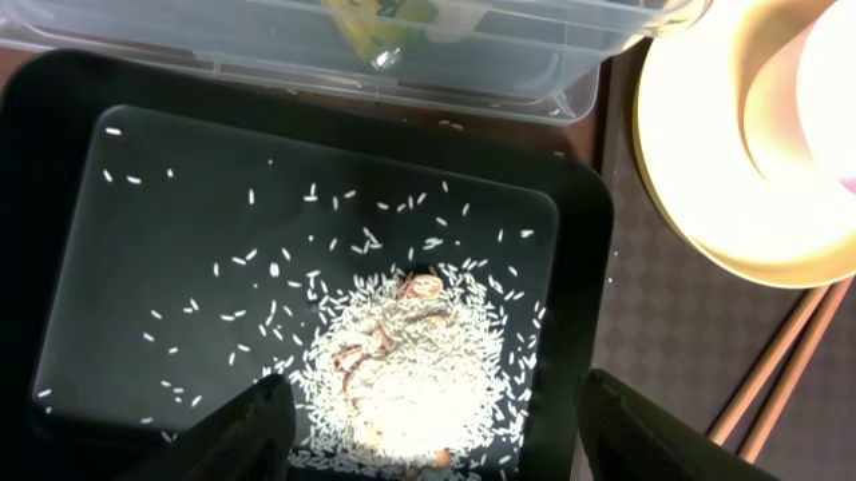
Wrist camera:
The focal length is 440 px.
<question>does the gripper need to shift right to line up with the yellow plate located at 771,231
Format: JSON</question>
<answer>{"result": true}</answer>
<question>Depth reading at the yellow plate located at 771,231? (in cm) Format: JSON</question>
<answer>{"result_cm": 26.1}</answer>
